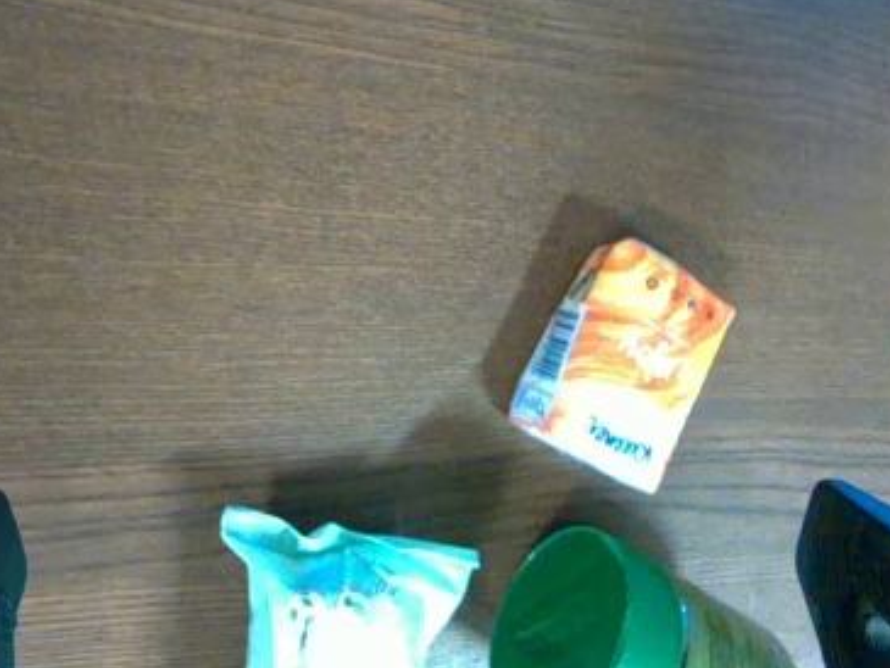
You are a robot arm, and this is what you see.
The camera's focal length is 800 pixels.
**Question:** Along the approach axis only, how far from the fingertips to the jar at x=596, y=618? Use a full sentence.
**Answer:** Counting only the direction the gripper points, the jar at x=596, y=618 is ahead of the jaw tips by 9.7 centimetres.

**Question:** So is the jar at x=596, y=618 left of the fingers, or right of them? Use a full sentence.
**Answer:** In the photo, the jar at x=596, y=618 is found to the right of the gripper.

**Question:** To point my fingers straight at the jar at x=596, y=618, up or down in my image? Use a full sentence.
**Answer:** Aiming the end effector at the jar at x=596, y=618 requires, in the camera image, a move down.

